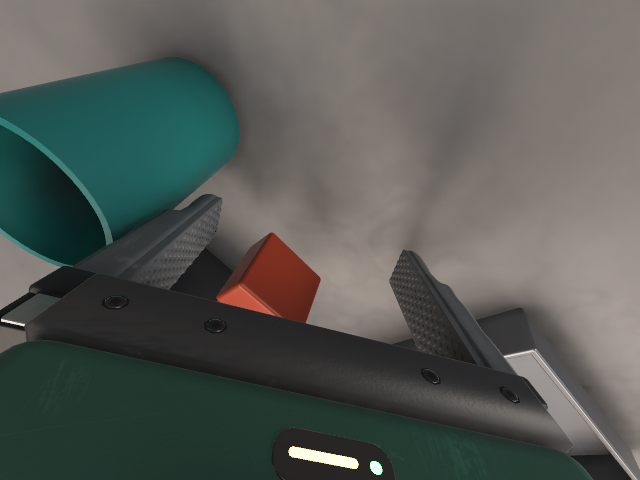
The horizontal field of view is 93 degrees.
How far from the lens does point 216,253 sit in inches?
9.95

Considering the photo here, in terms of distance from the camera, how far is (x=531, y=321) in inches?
8.13

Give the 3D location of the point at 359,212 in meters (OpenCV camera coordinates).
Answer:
(0.025, -0.017, 0.194)

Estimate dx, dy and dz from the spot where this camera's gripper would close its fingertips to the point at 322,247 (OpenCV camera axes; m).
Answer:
(0.008, 0.004, 0.034)

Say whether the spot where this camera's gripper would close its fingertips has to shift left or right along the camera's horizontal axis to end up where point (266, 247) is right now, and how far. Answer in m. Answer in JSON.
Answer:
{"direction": "left", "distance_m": 0.021}

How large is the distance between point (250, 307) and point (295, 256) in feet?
0.13

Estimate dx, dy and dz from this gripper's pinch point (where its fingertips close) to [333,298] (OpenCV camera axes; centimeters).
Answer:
(1.7, 4.7, 6.4)

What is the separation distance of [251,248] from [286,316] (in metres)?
0.04

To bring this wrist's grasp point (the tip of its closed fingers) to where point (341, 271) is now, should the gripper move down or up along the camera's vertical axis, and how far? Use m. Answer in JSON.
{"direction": "down", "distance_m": 0.022}

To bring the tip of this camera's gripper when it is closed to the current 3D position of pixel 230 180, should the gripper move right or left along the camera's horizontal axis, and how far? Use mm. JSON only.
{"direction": "left", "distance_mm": 54}

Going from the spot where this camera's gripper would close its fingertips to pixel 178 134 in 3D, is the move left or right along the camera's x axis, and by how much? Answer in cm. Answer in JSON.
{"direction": "left", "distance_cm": 5.6}

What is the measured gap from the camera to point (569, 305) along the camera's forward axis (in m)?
0.20

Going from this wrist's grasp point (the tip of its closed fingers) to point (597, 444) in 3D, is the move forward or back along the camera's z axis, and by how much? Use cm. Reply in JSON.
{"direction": "forward", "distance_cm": 8.5}

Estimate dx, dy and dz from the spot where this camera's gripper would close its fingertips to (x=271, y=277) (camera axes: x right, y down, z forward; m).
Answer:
(-0.017, 0.017, -0.040)

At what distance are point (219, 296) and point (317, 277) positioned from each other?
0.05m

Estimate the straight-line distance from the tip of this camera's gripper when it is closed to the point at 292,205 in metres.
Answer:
0.03

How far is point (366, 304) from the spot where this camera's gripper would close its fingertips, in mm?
88

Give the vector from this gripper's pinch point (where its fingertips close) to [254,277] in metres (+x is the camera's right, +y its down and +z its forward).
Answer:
(-0.024, 0.016, -0.047)

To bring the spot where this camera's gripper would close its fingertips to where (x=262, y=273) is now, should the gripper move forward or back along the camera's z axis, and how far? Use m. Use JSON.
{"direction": "back", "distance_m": 0.043}

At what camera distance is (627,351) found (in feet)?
0.68
